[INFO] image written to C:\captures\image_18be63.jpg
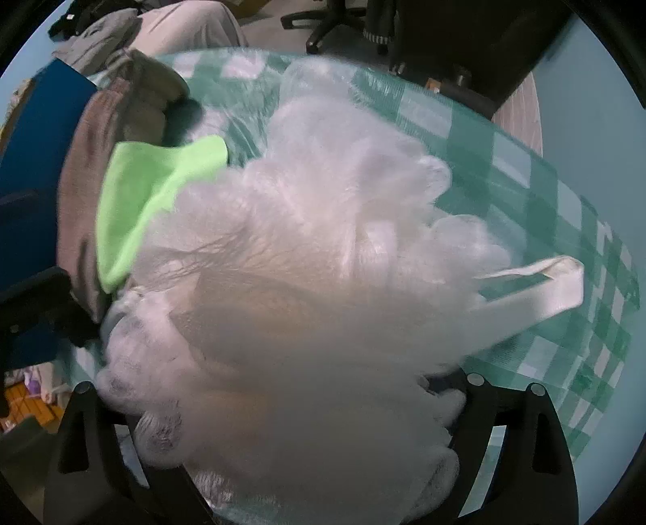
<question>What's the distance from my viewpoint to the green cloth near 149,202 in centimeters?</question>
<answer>Roughly 12.5 cm</answer>
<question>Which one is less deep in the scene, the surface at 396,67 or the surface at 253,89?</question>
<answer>The surface at 253,89</answer>
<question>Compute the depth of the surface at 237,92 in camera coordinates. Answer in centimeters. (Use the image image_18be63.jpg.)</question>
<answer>Roughly 14.4 cm</answer>
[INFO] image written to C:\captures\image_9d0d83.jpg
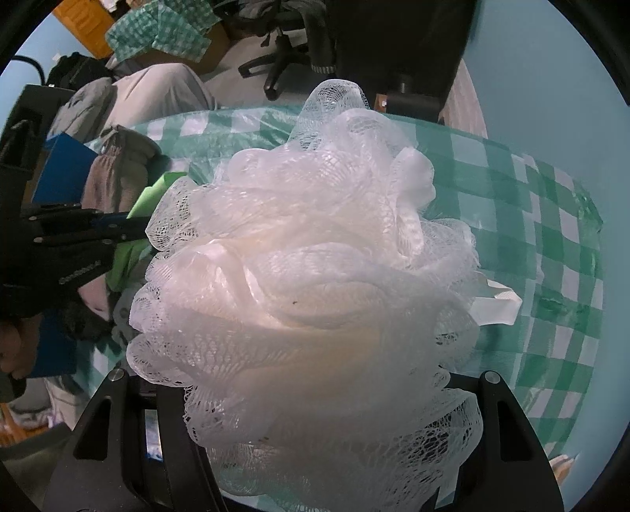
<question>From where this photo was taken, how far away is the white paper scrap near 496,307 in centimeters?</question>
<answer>Roughly 13.0 cm</answer>
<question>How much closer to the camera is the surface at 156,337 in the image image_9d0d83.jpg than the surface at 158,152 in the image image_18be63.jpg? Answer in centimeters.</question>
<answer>5.5 cm</answer>
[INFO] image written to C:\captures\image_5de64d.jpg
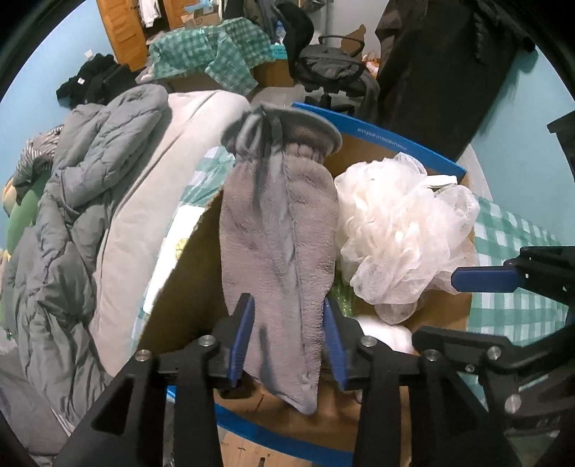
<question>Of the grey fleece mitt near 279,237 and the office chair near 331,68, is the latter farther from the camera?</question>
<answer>Yes</answer>
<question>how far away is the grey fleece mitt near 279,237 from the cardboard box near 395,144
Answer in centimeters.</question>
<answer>Roughly 18.1 cm</answer>
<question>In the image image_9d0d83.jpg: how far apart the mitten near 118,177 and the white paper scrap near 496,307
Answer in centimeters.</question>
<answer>Roughly 34.3 cm</answer>
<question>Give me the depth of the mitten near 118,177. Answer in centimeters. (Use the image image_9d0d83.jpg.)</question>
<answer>Roughly 17.9 cm</answer>
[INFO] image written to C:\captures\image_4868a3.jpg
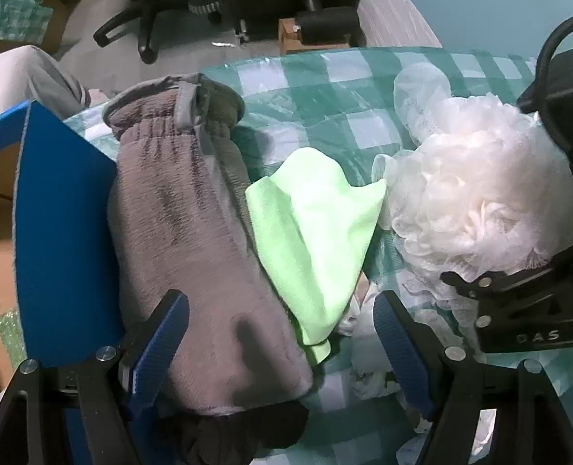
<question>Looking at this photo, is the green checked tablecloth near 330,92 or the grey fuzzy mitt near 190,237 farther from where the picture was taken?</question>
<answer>The green checked tablecloth</answer>
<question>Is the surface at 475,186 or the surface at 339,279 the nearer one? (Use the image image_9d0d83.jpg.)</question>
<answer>The surface at 339,279</answer>
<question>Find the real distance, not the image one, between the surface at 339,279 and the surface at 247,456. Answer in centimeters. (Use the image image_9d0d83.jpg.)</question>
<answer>Roughly 6.3 cm</answer>
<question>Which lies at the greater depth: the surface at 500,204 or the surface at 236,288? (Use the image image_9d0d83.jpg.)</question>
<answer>The surface at 500,204</answer>
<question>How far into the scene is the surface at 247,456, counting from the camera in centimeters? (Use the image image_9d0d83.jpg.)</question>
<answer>Roughly 5.4 cm</answer>
